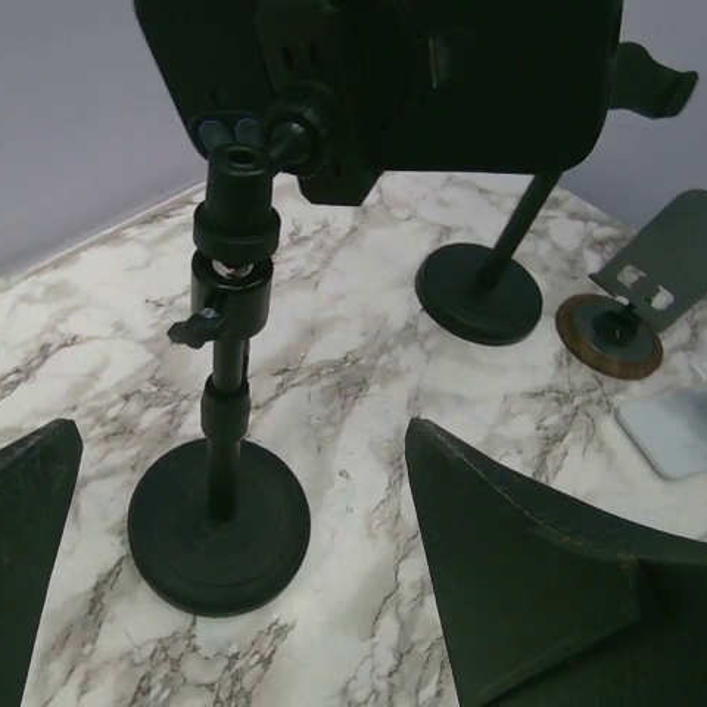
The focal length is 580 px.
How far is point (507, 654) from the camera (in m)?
0.09
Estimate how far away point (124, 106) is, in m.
0.45
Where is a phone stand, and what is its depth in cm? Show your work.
Position in the image: (681, 254)
Edge pixels: (622, 249), (684, 312)
Span in the image = √((684 - 622)² + (312 - 249)²) = 88 px
Actual span ≈ 6.6 cm
Distance = focal length · actual span / span in the image = 580 · 6.6 / 88 = 43.5 cm
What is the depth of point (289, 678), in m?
0.32
